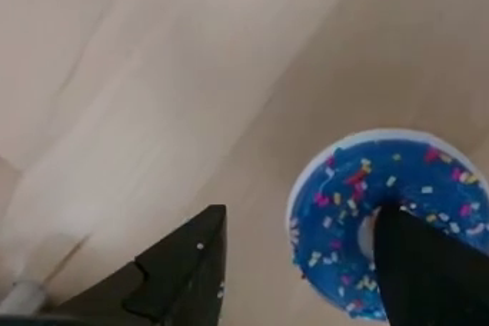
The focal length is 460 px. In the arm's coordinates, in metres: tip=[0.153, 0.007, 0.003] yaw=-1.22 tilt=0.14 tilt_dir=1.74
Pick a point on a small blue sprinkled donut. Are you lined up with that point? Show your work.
Small blue sprinkled donut: at (328, 222)
Spot straight below the gripper: (288, 220)
Error right in the picture ≈ 0.010 m
Error up in the picture ≈ 0.001 m
Picture right, in the arm's axes = (cos(yaw), sin(yaw)) = (cos(-1.22), sin(-1.22)) = (0.344, -0.939)
Picture up, in the arm's axes = (-sin(yaw), cos(yaw)) = (0.939, 0.344)
Move = error right × picture right + error up × picture up = 0.010 × (0.344, -0.939) + 0.001 × (0.939, 0.344) = (0.004, -0.009) m
Goal = tip + move = (0.153, 0.007) + (0.004, -0.009) = (0.157, -0.002) m
Length of the move = √(0.004² + (-0.009)²) = 0.010 m
Lined up (within 0.02 m)? 0.010 < 0.02, so yes
